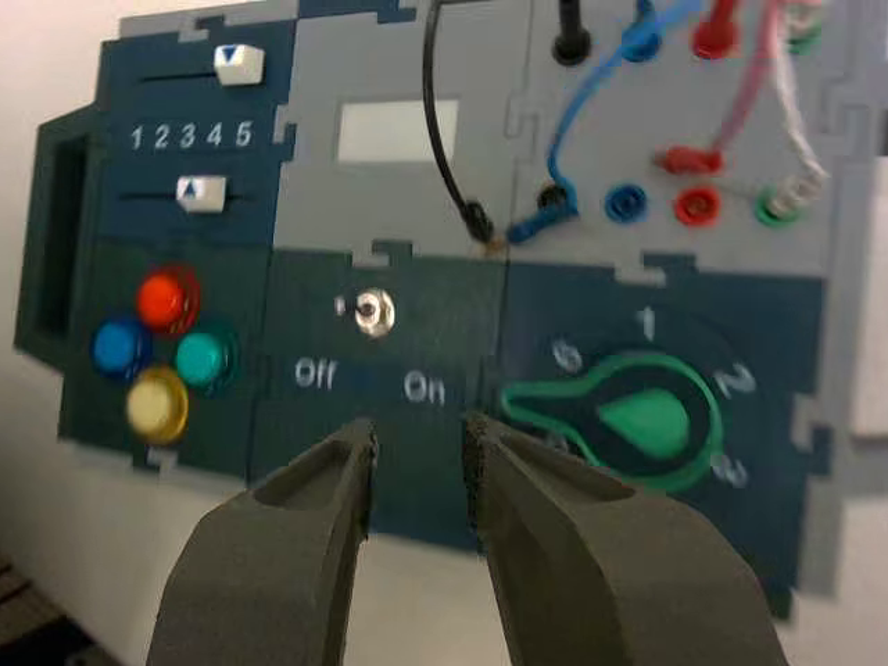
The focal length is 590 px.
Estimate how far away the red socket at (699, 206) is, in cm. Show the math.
True size: about 1.4 cm
Opposite edges: (675, 206), (720, 206)
Size in pixels = 720 - 675 = 45 px
Depth = focal length * true size / size in pixels = 590 * 1.4 / 45 = 18.4 cm
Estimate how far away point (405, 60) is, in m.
0.235
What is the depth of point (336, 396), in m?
0.235
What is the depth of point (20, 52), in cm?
43.3
